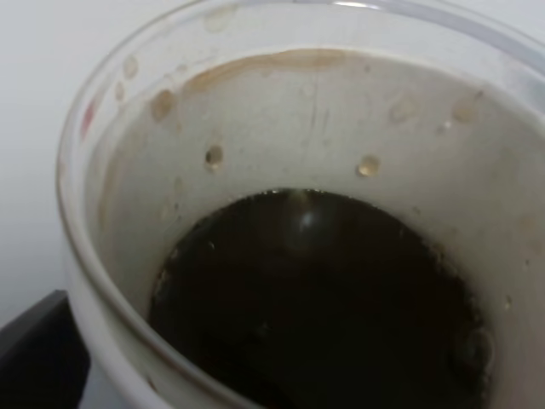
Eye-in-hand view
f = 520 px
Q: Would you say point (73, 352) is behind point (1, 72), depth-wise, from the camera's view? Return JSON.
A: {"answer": false}
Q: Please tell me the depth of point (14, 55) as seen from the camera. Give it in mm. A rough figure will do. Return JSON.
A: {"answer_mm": 204}
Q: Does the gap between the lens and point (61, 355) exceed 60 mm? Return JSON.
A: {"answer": true}
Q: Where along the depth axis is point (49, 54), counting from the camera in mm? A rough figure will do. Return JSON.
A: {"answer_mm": 208}
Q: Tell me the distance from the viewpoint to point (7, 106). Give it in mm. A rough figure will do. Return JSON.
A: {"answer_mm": 185}
